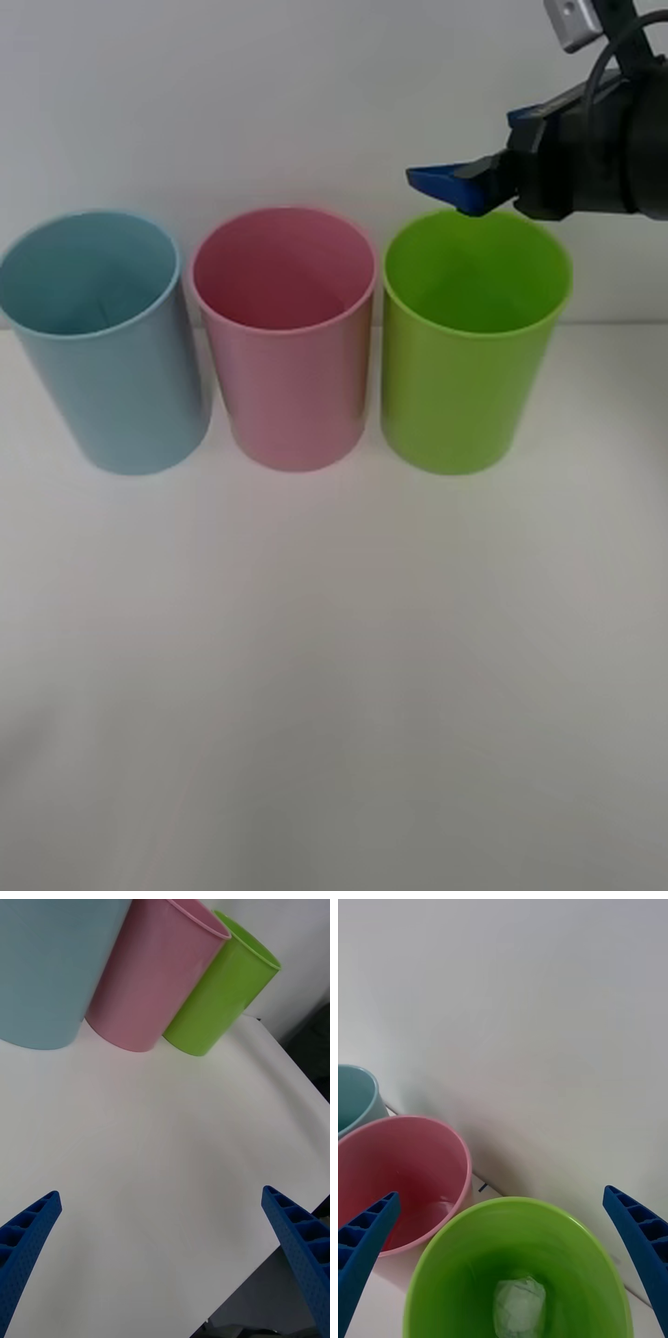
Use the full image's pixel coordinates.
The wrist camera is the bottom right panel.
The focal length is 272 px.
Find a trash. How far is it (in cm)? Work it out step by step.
Location: (519, 1304)
Opposite edges: (493, 1307), (545, 1307)
Size in pixels = 545 - 493 = 52 px
Physical size ~ 6.7 cm
Depth = focal length * physical size / size in pixels = 272 * 6.7 / 52 = 35.0 cm
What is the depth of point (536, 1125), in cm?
34.2
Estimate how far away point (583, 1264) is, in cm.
26.5
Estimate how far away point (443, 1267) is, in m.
0.261
